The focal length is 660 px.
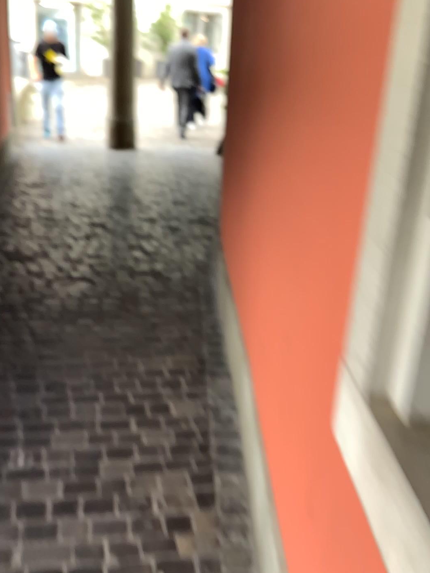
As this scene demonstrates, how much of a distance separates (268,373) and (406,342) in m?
1.12

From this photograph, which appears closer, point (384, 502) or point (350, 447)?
point (384, 502)

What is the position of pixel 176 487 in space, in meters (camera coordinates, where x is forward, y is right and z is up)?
(2.11, -0.12, -0.64)

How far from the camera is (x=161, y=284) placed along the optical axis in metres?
3.86

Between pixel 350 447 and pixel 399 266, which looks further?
pixel 350 447

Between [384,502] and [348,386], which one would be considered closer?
[384,502]

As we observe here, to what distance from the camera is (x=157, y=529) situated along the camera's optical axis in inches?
75.5

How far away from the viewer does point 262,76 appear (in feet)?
8.27

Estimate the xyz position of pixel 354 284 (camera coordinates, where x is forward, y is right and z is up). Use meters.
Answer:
(0.99, 0.21, 0.00)

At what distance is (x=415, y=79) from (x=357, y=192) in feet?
0.63

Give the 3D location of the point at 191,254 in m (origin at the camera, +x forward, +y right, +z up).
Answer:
(4.50, -0.16, 0.22)

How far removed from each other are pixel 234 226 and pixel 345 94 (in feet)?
5.63

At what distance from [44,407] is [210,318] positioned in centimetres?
117

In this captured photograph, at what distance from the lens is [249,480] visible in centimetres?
213

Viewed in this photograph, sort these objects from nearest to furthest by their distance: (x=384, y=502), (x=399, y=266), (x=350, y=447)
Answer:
(x=384, y=502) < (x=399, y=266) < (x=350, y=447)

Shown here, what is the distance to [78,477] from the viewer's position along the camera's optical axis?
6.96 feet

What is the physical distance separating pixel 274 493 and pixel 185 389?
1184mm

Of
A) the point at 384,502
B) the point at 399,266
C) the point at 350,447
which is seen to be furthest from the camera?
the point at 350,447

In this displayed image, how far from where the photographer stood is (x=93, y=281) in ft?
12.5

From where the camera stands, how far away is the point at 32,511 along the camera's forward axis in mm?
1946

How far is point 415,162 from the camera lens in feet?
2.77

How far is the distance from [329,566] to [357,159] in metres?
0.64

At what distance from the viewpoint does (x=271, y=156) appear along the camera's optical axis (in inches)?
91.5
